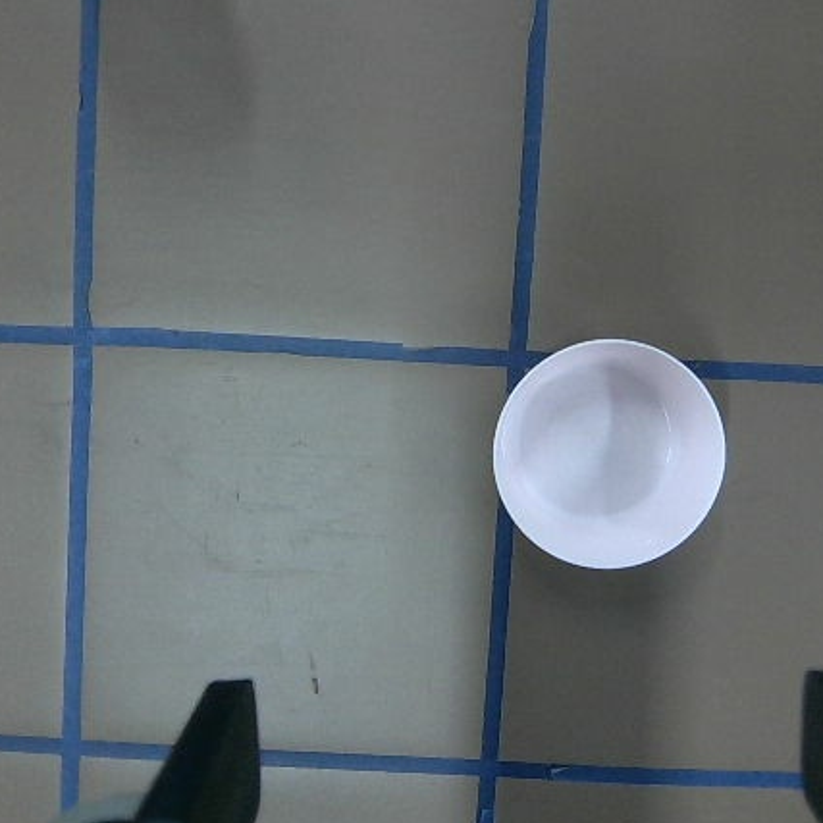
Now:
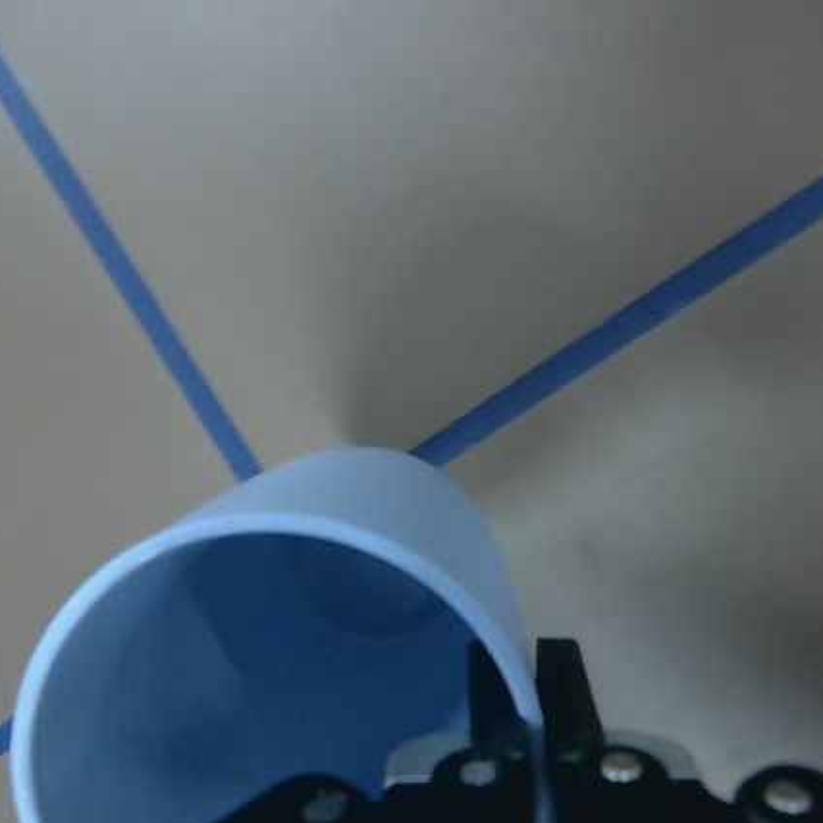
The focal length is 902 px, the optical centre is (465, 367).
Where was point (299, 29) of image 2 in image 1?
out of view
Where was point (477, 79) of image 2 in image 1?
out of view
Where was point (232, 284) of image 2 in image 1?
out of view
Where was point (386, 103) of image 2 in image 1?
out of view
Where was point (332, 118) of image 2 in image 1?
out of view
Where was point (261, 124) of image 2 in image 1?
out of view
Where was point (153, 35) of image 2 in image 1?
out of view
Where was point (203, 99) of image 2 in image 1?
out of view
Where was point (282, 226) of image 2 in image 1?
out of view
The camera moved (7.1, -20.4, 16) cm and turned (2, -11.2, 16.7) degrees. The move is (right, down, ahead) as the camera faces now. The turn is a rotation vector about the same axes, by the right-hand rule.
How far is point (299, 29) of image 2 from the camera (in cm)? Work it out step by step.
Same point in image 1: out of view, so can't triangulate
Estimated depth ~ 30.3 cm
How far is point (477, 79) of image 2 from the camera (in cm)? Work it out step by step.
Same point in image 1: out of view, so can't triangulate
Estimated depth ~ 29.6 cm
